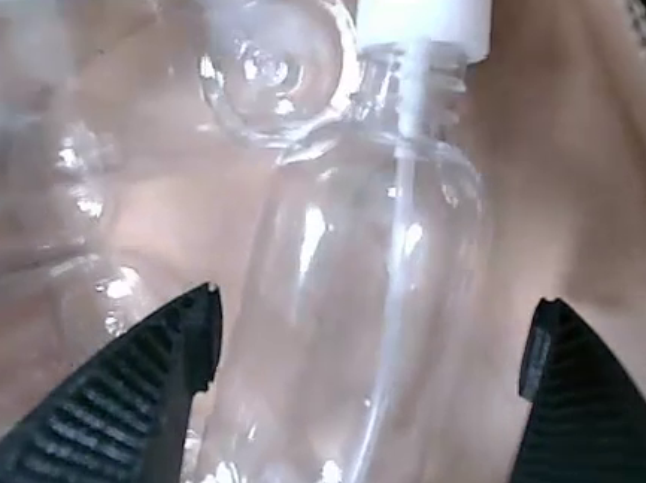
true distance the spot at pixel (502,160) to the spot at pixel (506,66):
0.7 in
range to the spot at pixel (503,452):
6.0 in
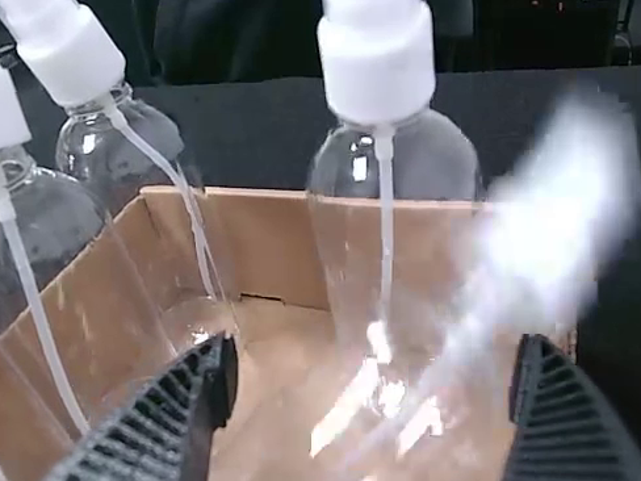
true distance the spot at pixel (71,199) to the spot at pixel (547,76):
11.3 in
range to the spot at pixel (620,237):
9.6 in
